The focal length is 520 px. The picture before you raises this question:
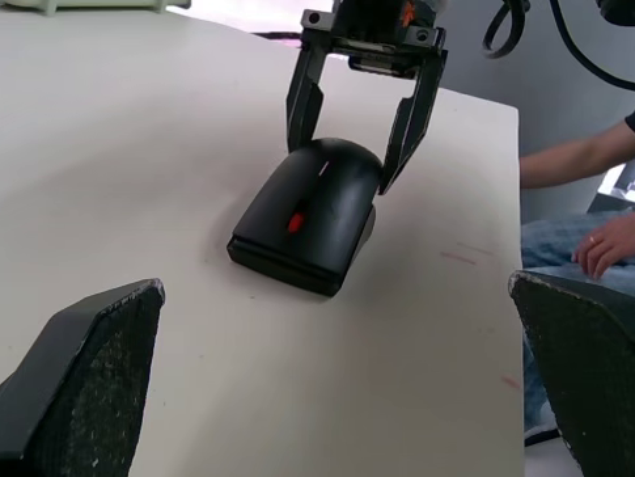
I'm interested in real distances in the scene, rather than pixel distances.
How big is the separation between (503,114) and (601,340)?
0.700 m

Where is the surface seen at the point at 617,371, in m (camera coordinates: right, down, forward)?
(0.041, 0.018, 0.073)

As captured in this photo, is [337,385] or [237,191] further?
[237,191]

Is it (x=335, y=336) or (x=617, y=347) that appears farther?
(x=335, y=336)

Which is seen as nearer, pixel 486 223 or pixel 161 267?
pixel 161 267

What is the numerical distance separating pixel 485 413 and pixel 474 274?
4.18 inches

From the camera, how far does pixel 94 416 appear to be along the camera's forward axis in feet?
0.223

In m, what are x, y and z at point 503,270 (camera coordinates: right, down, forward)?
(0.105, 0.018, 0.297)

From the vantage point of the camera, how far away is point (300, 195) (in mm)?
261

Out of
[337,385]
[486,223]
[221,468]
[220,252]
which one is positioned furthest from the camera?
[486,223]

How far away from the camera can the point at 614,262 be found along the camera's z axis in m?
0.880

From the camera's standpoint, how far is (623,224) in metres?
0.883

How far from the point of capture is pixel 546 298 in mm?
93

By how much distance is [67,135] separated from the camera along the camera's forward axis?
0.323 metres

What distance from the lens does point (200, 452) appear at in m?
0.148

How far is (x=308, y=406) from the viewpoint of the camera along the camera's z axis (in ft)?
0.571

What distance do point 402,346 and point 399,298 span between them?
3.7cm

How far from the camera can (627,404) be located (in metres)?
0.071

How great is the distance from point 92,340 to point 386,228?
0.827 ft

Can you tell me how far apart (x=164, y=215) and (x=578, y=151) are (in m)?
1.138

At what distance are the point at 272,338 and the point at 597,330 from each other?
0.452 feet

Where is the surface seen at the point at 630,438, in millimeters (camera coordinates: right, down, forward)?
(42, 27, 71)

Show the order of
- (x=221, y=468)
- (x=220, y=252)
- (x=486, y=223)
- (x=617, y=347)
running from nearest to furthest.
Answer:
(x=617, y=347) → (x=221, y=468) → (x=220, y=252) → (x=486, y=223)
